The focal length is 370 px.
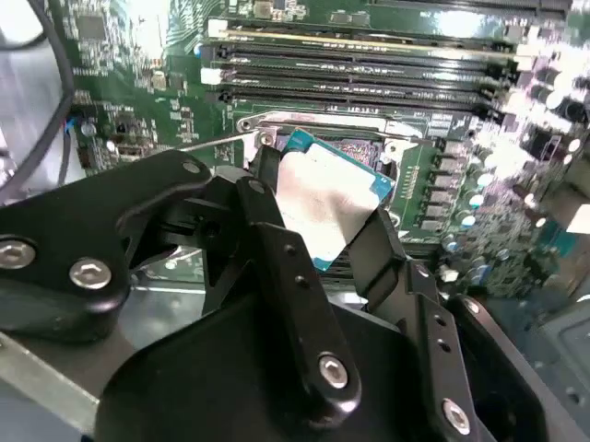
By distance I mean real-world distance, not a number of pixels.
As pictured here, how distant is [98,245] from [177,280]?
20.7cm

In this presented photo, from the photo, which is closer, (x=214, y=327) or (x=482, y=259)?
(x=214, y=327)

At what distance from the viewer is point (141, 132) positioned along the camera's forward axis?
8.04 inches

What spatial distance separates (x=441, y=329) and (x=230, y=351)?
0.052 meters

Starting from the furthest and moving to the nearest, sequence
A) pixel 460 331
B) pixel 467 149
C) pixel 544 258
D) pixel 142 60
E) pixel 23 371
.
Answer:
1. pixel 544 258
2. pixel 467 149
3. pixel 142 60
4. pixel 460 331
5. pixel 23 371

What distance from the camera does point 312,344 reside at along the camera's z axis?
0.210 feet

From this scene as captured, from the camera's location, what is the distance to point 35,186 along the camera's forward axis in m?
0.239

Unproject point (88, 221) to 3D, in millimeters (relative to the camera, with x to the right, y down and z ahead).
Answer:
(-40, 0, 70)

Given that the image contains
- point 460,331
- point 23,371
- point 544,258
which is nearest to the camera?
point 23,371

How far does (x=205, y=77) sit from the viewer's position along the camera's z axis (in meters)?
0.171

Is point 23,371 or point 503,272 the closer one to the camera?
point 23,371

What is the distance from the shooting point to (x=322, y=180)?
0.140m

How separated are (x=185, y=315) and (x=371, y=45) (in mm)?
195

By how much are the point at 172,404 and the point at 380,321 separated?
0.184ft

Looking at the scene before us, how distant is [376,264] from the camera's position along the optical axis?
5.24 inches

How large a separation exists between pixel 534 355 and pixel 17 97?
0.342 metres

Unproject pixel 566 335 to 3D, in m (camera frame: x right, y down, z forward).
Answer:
(0.156, 0.067, 0.207)

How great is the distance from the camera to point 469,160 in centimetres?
21.2

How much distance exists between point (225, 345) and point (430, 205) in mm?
186

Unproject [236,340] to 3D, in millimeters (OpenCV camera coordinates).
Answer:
(-11, 22, 68)

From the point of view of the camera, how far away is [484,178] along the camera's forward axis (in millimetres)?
210

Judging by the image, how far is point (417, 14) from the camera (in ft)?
0.562
